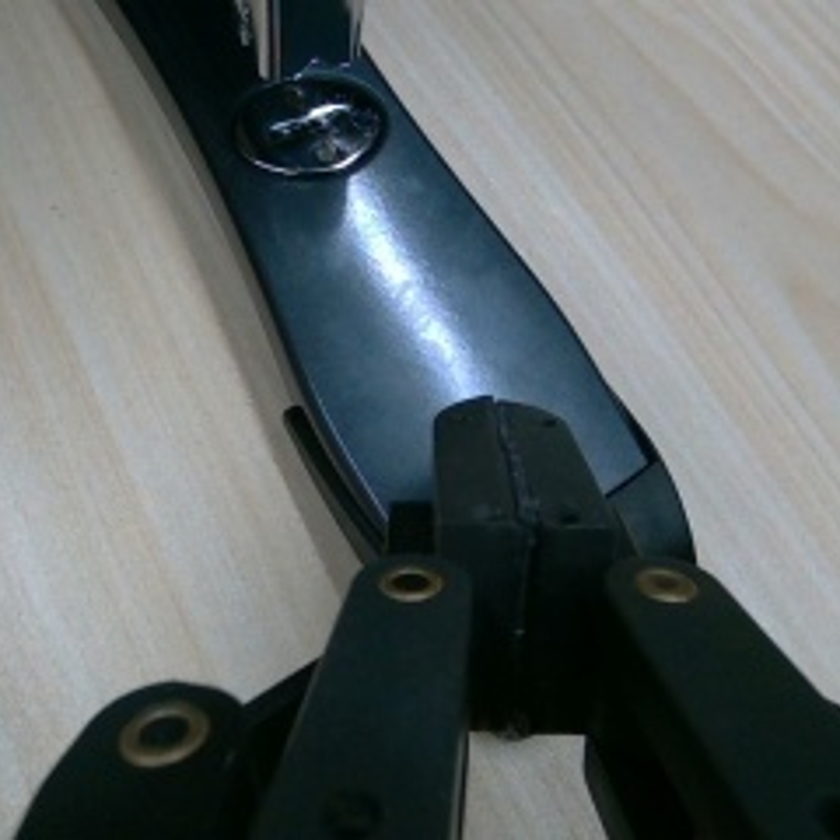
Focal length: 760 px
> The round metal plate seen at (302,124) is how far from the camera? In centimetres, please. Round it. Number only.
14
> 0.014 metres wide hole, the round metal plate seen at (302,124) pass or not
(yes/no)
No.
